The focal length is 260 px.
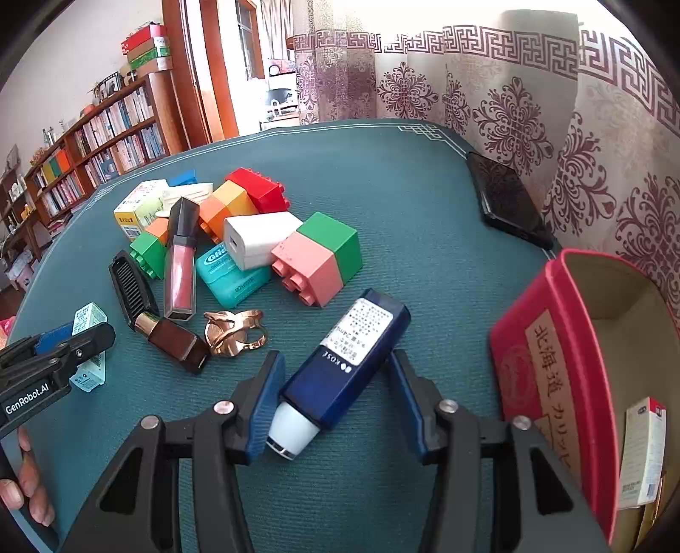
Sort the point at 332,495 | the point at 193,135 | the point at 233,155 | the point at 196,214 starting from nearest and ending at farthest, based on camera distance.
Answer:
the point at 332,495 < the point at 196,214 < the point at 233,155 < the point at 193,135

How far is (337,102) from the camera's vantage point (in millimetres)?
489

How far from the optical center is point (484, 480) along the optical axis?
81 mm

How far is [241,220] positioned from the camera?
0.148 meters

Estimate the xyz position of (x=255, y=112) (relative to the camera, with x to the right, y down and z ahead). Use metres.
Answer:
(-1.026, -2.260, 2.654)

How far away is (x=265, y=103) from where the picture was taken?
2.455 meters

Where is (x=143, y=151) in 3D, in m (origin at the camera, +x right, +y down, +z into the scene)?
(-1.123, -0.809, 1.043)

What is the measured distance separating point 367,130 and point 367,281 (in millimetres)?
316

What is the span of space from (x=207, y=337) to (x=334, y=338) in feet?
0.221

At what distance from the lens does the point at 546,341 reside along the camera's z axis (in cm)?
7.4

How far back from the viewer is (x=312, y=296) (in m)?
0.143

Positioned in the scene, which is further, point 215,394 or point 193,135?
point 193,135

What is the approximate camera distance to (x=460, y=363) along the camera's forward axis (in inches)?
4.72

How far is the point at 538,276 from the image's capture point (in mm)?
86

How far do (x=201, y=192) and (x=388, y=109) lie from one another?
1.561ft

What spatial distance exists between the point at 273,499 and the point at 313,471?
0.079ft

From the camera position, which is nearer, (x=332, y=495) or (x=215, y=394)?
(x=332, y=495)

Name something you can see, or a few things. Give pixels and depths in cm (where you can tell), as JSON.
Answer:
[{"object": "white charger", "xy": [259, 238], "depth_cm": 13.8}, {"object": "gold ring", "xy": [234, 332]}, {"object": "brown lipstick", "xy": [174, 340], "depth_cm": 12.2}, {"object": "teal floss case", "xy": [232, 277], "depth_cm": 15.1}, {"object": "black phone", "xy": [506, 204], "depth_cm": 19.6}, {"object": "red open box", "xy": [548, 383], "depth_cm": 6.8}]
